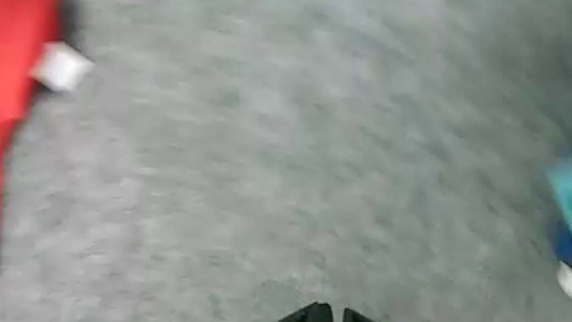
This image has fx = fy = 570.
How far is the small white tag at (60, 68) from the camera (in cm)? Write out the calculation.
Physical span ~ 1.9 cm
Opposite edges: (47, 88), (74, 48)
Span in pixels = sqrt((74 - 47)**2 + (88 - 48)**2) = 48 px
Distance = focal length * physical span / span in pixels = 570 * 1.9 / 48 = 22.6 cm
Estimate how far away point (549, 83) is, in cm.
22.7
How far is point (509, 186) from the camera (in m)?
0.239
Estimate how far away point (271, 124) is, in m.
0.227
